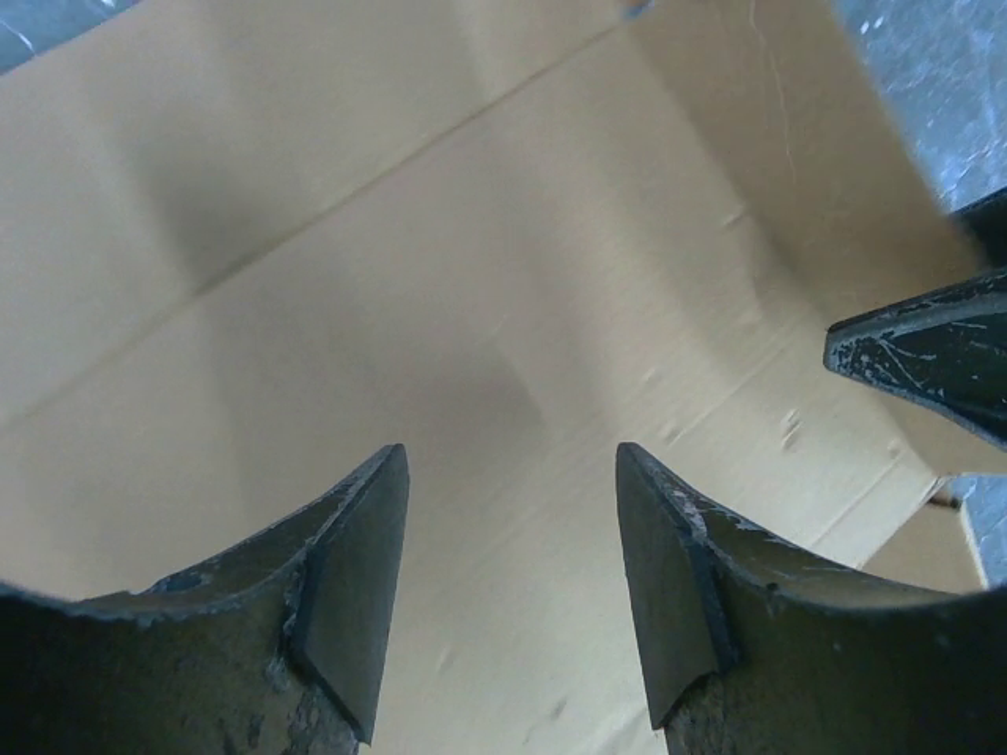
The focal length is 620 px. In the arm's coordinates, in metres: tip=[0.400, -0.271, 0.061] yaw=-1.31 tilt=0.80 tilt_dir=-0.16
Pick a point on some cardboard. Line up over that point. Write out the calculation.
Cardboard: pixel (326, 232)
Where the gripper would land: (461, 426)
Error right in the image ≈ -0.034 m
Error up in the image ≈ 0.055 m
Image right, in the arm's axes = (cos(yaw), sin(yaw)) = (cos(-1.31), sin(-1.31)) = (0.258, -0.966)
Image up, in the arm's axes = (-sin(yaw), cos(yaw)) = (0.966, 0.258)
Move = error right × image right + error up × image up = -0.034 × (0.258, -0.966) + 0.055 × (0.966, 0.258) = (0.044, 0.047) m
New position = tip + move = (0.400, -0.271) + (0.044, 0.047) = (0.444, -0.224) m
Distance to move = √(0.044² + 0.047²) = 0.064 m
Lined up before moving (within 0.02 m)? 0.064 ≥ 0.02, so no
